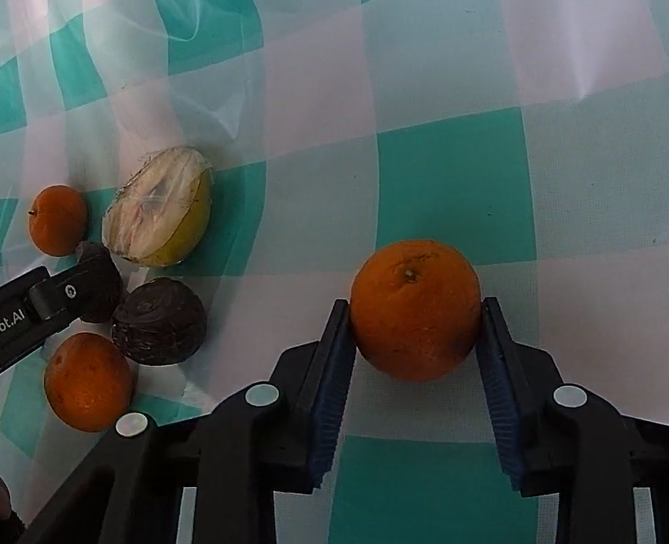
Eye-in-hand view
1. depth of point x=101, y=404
About 147 mm.
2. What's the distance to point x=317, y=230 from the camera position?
The depth is 172 mm.
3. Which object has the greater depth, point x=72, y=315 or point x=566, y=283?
Point x=72, y=315 is deeper.
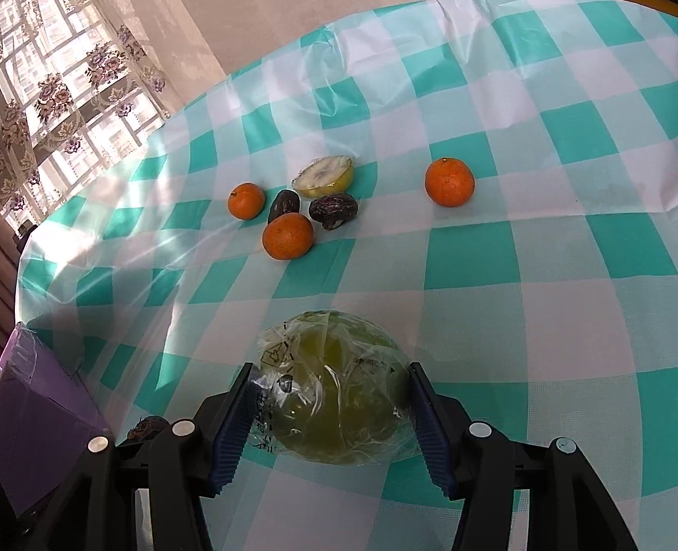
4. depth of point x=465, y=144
About 242 mm.
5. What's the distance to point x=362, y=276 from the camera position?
The depth is 201 mm.
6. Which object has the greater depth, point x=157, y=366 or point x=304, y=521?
Point x=157, y=366 is deeper.
